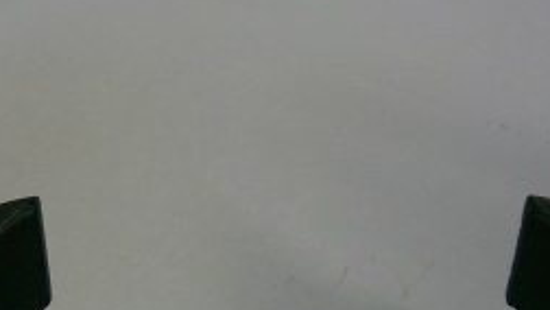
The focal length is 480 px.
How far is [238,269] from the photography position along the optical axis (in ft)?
0.513

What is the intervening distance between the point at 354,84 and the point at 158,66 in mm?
103

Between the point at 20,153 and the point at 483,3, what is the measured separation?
0.226 meters

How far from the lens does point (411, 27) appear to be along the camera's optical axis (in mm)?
224

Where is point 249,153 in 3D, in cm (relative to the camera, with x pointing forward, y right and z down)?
(19.0, -1.0, 0.0)

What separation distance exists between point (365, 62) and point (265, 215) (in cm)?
8.8

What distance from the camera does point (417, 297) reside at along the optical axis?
0.140 metres

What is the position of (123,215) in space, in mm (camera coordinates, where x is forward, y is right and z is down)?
(182, -60, 24)

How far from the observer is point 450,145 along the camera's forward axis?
17.5cm

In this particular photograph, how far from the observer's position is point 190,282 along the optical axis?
156 mm

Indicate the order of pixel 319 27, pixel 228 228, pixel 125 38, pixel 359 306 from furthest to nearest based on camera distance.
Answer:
pixel 125 38 > pixel 319 27 > pixel 228 228 > pixel 359 306

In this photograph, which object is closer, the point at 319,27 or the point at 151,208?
the point at 151,208

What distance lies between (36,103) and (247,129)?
0.126 meters

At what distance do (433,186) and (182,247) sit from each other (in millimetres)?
89

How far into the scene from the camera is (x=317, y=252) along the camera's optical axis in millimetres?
155

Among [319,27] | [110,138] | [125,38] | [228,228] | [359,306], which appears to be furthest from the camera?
[125,38]

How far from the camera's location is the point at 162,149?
0.202 meters

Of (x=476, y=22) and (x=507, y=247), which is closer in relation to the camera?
(x=507, y=247)

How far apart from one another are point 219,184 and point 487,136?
98 mm

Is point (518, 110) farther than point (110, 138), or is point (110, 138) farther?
point (110, 138)

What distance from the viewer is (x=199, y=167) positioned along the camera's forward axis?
19.1 cm

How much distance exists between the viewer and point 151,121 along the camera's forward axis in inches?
8.51

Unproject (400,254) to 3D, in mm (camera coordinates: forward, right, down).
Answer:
(150, 39, 31)
